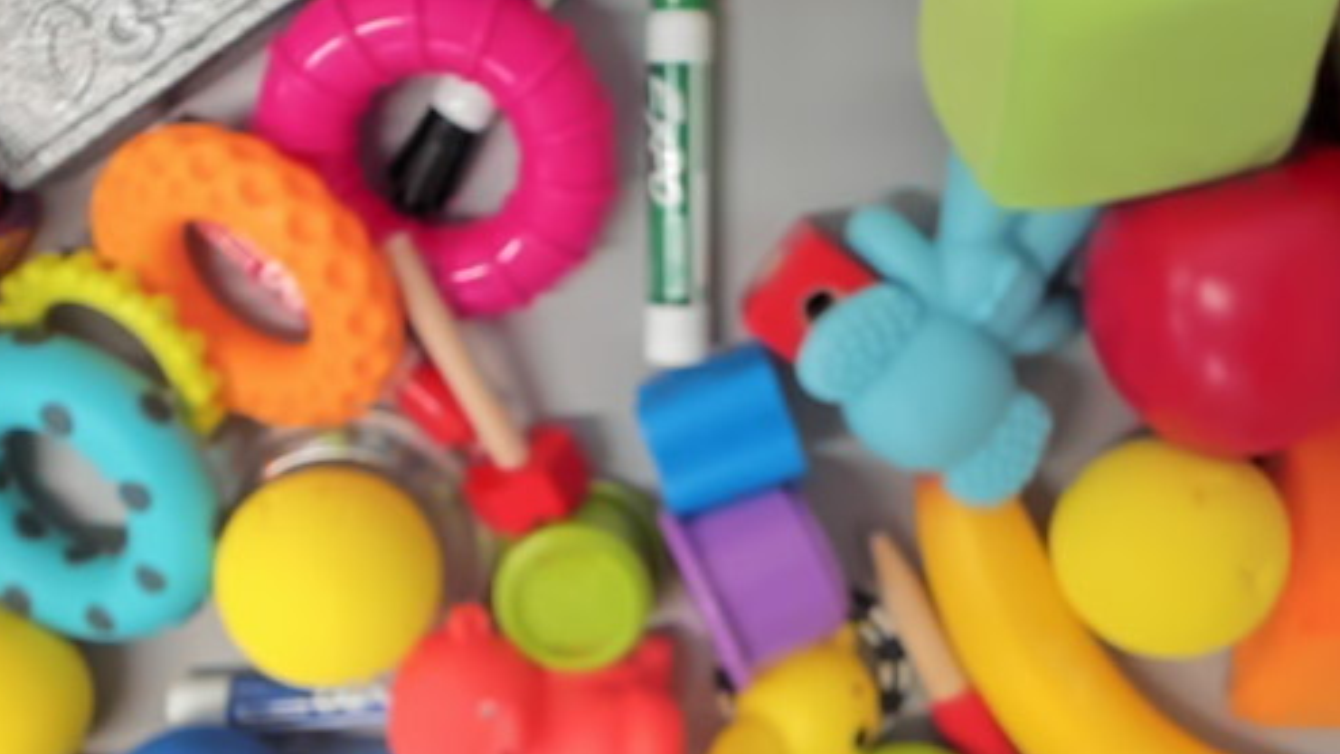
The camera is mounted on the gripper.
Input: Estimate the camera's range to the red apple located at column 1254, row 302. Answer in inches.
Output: 13 inches or so.
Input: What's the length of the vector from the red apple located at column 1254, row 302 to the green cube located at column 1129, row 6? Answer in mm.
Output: It comes to 84 millimeters.
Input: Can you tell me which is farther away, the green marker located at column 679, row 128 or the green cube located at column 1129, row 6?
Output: Probably the green marker.
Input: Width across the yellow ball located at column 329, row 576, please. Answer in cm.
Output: I'd estimate 6 centimeters.
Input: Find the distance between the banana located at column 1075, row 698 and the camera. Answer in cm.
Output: That's 40 centimeters.
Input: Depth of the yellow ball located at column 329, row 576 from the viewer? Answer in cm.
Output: Close to 37 centimeters.
